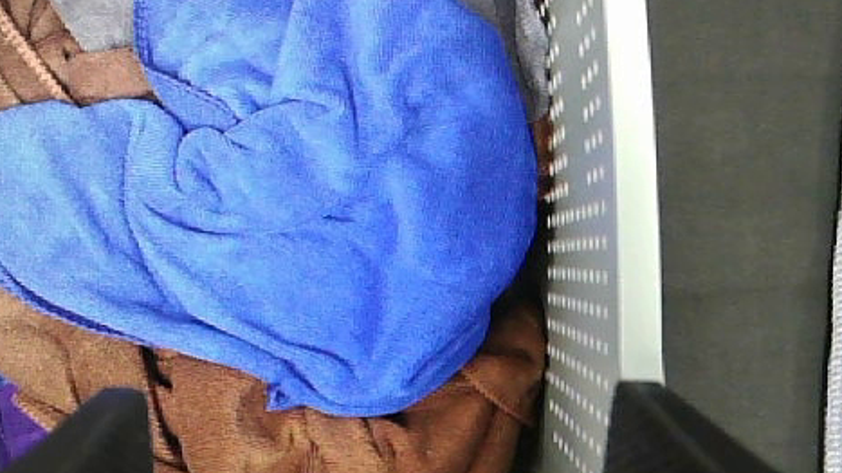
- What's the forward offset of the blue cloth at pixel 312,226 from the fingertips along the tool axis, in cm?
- 21.3 centimetres
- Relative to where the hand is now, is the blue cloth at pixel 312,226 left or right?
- left
